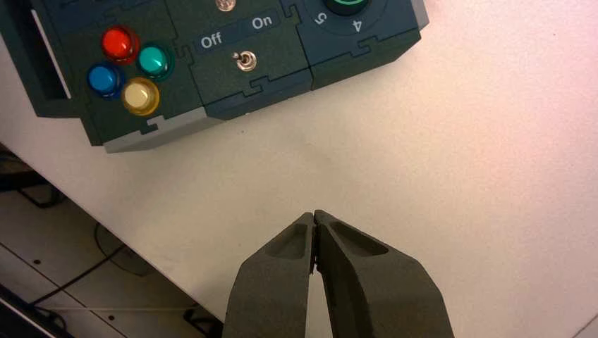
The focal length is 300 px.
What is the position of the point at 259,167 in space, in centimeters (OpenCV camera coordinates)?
(-4.5, 0.1, 35.6)

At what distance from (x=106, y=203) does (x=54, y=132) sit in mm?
104

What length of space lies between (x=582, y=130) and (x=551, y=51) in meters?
0.099

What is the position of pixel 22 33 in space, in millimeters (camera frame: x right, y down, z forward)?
(-244, -119, 265)

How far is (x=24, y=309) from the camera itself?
14.45 inches

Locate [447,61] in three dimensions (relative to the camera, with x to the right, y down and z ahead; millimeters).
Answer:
(173, -122, 343)

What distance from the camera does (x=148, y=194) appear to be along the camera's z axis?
360 millimetres

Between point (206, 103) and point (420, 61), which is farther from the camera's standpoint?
point (420, 61)

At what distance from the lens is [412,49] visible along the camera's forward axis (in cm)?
34.2

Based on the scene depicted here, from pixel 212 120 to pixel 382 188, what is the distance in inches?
8.16

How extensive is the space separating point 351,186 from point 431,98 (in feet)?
0.454

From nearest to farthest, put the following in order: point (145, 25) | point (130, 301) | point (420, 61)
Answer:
point (145, 25), point (420, 61), point (130, 301)

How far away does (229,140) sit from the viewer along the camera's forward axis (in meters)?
0.354

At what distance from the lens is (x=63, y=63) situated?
266 mm

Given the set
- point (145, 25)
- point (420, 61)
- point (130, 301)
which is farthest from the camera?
point (130, 301)

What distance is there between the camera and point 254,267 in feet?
0.267

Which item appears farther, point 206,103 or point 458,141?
point 458,141

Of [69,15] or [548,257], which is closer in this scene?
[69,15]

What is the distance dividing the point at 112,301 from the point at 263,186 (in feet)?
1.132

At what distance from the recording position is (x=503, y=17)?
1.107 ft

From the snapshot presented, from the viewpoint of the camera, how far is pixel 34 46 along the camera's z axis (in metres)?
0.272

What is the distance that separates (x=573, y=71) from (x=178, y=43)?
0.429m

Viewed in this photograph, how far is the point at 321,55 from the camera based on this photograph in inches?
10.31
